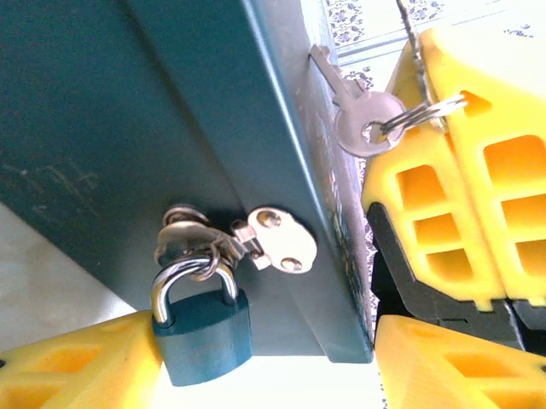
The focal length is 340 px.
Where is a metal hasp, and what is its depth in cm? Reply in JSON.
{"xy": [277, 243], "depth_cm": 7.3}
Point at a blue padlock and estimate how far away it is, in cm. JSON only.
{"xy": [202, 332], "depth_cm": 8.0}
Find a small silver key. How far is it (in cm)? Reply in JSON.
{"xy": [358, 119], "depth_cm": 6.7}
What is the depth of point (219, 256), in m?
0.081
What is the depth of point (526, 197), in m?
0.070
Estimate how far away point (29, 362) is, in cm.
6.4
